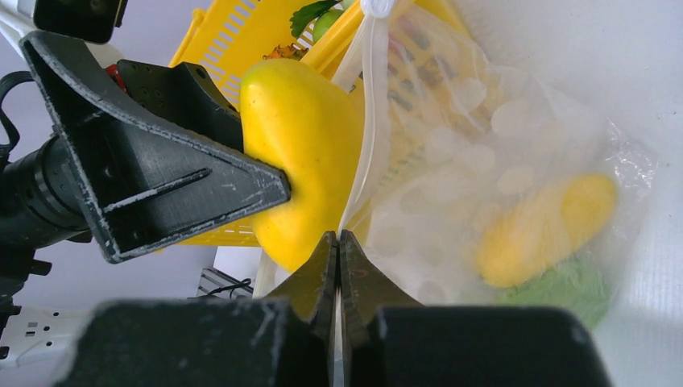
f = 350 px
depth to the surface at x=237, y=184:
0.149 metres
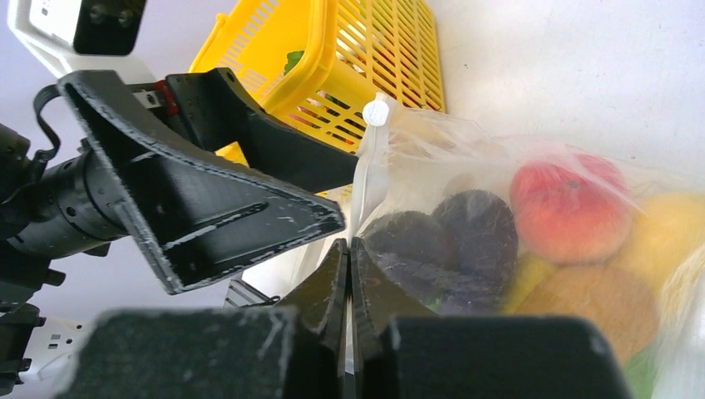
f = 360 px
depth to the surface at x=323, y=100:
0.330 metres
